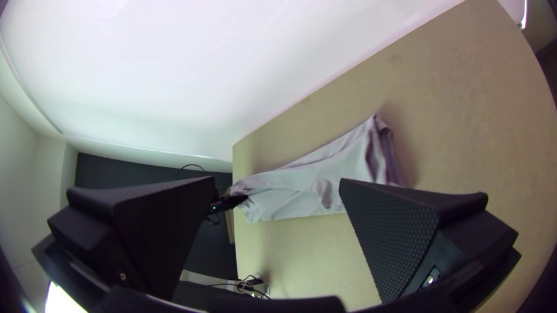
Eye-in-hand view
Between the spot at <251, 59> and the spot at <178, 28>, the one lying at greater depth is the spot at <251, 59>.
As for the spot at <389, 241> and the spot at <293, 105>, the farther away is the spot at <293, 105>.
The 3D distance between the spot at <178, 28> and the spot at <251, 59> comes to 198 millimeters.
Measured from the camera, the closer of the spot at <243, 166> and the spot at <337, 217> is the spot at <337, 217>.
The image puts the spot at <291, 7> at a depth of 331 millimeters.
